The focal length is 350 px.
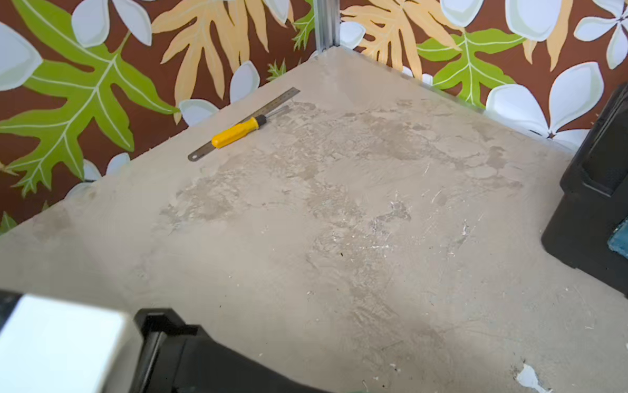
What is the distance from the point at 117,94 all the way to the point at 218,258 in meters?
0.294

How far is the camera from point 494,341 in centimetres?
32.9

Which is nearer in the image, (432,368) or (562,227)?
(432,368)

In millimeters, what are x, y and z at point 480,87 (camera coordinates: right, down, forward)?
(288, -173, 600)

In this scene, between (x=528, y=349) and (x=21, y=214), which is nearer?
(x=528, y=349)

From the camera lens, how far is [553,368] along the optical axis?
12.02 inches

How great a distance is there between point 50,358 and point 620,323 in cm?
45.7

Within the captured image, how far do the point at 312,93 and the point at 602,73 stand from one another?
17.00 inches

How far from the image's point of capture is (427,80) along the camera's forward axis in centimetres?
67.5

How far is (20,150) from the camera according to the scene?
0.506 meters

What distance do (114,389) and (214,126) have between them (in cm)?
54.3

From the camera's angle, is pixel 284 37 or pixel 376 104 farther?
pixel 284 37

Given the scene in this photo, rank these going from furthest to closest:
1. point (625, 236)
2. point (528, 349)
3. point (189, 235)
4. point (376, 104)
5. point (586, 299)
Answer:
point (376, 104) → point (189, 235) → point (586, 299) → point (528, 349) → point (625, 236)

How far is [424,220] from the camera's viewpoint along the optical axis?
0.437m

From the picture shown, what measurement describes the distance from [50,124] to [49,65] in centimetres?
7.1

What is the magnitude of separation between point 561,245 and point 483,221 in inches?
3.52

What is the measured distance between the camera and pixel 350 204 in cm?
46.6

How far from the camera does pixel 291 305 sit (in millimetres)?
379

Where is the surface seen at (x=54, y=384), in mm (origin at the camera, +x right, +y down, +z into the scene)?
(-48, 33, 69)

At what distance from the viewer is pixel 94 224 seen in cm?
48.0

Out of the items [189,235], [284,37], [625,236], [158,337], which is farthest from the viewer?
[284,37]

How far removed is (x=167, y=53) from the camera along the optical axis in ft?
1.921

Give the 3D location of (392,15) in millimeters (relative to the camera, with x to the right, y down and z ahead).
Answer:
(146, -304, 663)
